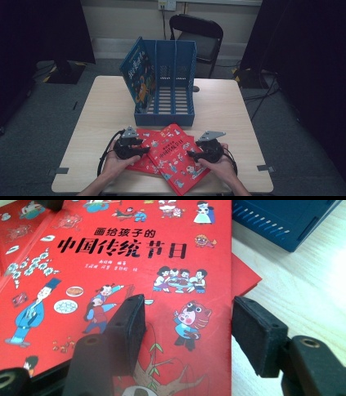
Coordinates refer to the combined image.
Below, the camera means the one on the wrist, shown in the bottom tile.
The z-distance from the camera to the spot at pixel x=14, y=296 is 11.2 centimeters.
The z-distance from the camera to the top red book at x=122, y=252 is 13.1 centimeters.
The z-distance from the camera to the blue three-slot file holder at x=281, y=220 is 15.6 centimeters.
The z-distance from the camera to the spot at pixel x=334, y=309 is 14.6 centimeters.
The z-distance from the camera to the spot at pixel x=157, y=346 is 8.7 centimeters.
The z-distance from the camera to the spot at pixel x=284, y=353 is 6.4 centimeters.
